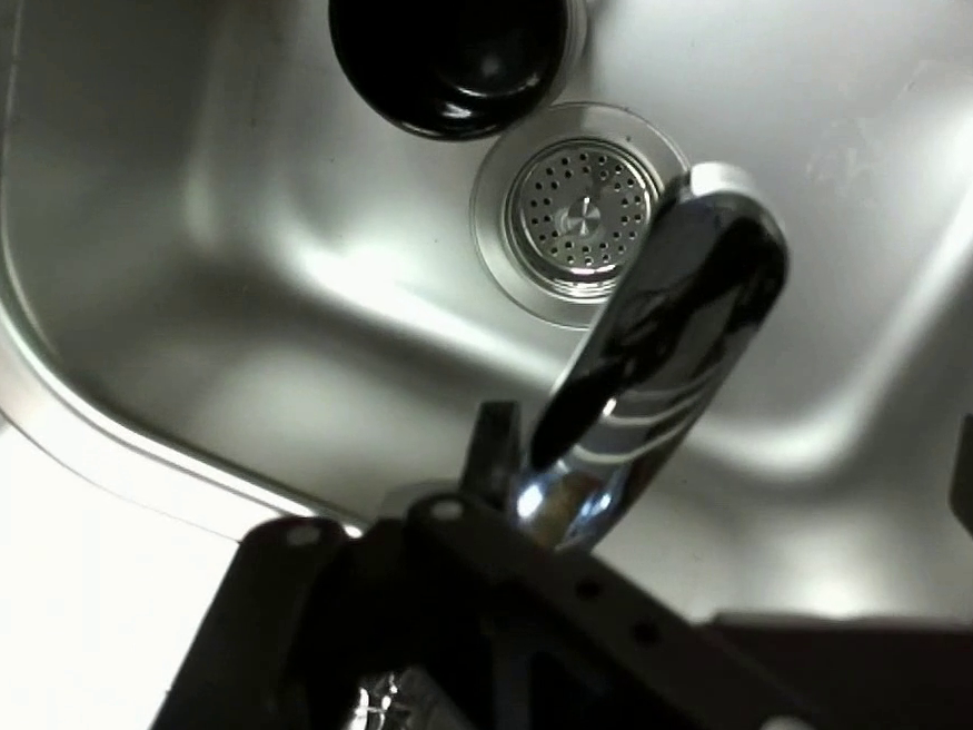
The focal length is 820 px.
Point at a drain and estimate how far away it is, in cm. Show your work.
Position in the image: (575, 173)
Opposite edges: (504, 290), (623, 112)
Span in pixels = sqrt((623 - 504)^2 + (290 - 112)^2) = 214 px
True span: about 11.1 cm
Depth = focal length * true span / span in pixels = 820 * 11.1 / 214 = 42.5 cm
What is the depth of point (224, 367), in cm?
39.3
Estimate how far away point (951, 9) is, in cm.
38.1
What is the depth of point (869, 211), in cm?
41.7
